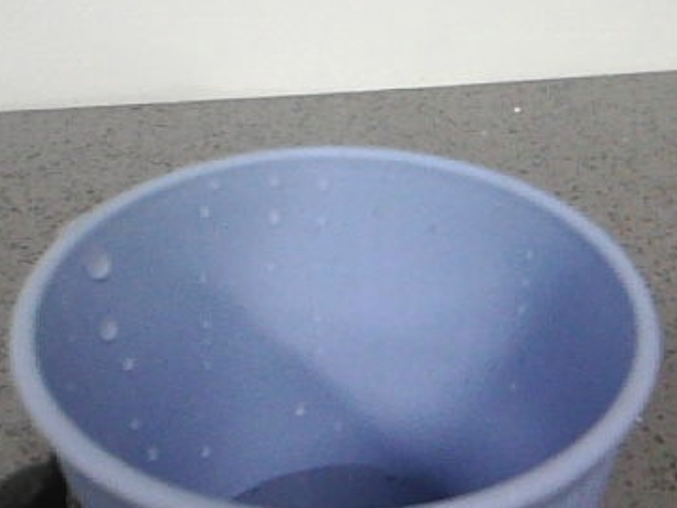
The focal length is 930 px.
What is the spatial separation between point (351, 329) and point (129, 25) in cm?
30.3

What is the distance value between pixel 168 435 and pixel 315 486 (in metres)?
0.025

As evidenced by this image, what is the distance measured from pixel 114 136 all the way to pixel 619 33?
233 mm

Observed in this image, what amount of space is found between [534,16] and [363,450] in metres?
0.322

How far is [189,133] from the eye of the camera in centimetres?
39.4

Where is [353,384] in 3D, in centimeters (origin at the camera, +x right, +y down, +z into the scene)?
(0.2, 2.0, 13.9)

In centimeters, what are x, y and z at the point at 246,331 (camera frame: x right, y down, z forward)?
(-1.3, 1.1, 13.1)

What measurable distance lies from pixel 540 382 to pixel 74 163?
11.39 inches

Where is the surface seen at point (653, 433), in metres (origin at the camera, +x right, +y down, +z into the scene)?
(0.087, 0.050, 0.253)

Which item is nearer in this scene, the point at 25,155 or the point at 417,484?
the point at 417,484

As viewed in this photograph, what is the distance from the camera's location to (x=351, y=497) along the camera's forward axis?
0.136 m

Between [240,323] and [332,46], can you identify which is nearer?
[240,323]

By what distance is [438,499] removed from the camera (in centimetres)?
14.1

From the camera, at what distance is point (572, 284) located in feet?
0.377

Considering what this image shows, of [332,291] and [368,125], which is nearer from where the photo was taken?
[332,291]

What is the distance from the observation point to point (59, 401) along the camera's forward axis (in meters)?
0.102

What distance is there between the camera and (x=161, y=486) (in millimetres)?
83

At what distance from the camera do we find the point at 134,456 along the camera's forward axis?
4.80 inches

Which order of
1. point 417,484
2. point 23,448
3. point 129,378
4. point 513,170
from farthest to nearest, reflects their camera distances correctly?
1. point 513,170
2. point 23,448
3. point 417,484
4. point 129,378

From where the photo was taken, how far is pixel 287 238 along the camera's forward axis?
129mm

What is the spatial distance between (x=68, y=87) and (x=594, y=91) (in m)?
0.236

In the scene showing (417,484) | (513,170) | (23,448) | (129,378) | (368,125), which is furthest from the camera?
(368,125)

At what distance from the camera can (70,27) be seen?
0.402 metres
